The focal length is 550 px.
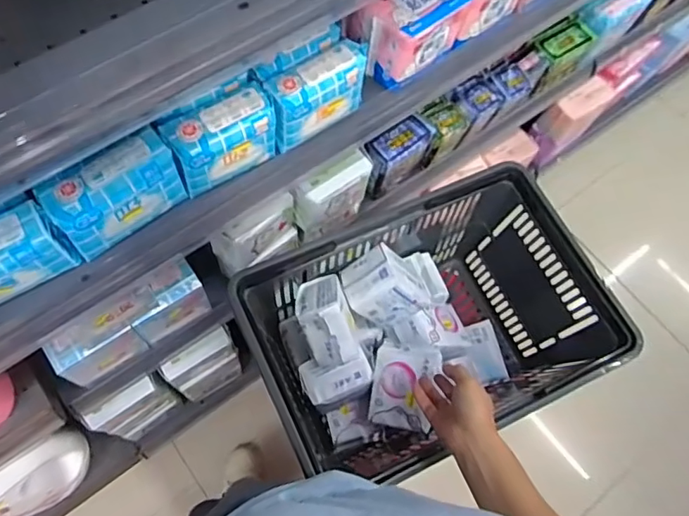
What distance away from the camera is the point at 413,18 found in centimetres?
60.3

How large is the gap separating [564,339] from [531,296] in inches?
3.15

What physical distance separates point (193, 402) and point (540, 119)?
40.69 inches

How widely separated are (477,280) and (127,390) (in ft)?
2.067

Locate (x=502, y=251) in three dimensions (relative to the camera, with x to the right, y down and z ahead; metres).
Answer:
(0.253, -0.011, 0.898)

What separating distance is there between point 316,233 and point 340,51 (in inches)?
14.64

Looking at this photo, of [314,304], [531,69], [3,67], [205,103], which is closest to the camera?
[3,67]

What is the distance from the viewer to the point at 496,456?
555 millimetres

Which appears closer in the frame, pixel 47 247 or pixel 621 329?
pixel 47 247

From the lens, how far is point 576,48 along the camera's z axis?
3.412ft

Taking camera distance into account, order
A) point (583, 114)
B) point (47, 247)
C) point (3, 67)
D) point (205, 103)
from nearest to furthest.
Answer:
1. point (3, 67)
2. point (47, 247)
3. point (205, 103)
4. point (583, 114)

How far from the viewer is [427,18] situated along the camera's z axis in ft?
1.989

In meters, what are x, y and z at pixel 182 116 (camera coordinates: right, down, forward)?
(-0.161, -0.141, 0.536)

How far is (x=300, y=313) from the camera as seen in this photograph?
0.740 metres

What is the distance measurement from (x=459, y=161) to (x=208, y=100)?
71.0 centimetres

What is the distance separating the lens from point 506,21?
0.737 metres

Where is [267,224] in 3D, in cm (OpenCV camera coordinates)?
(-10.8, -4.7, 76.2)

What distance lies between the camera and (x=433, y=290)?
0.871 meters

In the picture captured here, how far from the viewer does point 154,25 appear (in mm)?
388

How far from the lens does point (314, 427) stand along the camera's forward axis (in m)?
0.864

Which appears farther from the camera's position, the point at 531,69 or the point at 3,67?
the point at 531,69

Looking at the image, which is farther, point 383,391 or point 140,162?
point 383,391

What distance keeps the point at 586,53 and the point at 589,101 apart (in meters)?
0.245
